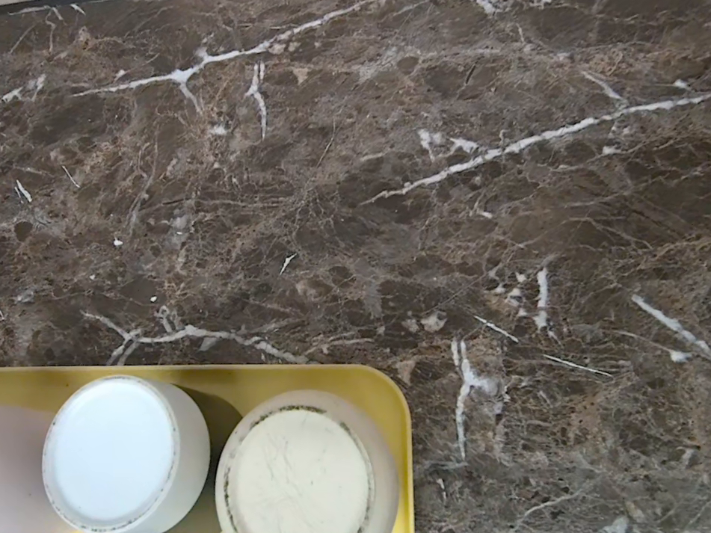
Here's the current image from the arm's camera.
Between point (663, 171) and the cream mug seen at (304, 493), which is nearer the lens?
cream mug seen at (304, 493)
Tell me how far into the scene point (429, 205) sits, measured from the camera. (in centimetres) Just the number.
37.3
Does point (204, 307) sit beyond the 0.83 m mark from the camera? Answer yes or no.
No.
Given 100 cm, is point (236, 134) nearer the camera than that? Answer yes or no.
Yes.
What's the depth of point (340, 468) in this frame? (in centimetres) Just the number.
21.2
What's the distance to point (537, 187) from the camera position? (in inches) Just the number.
14.7
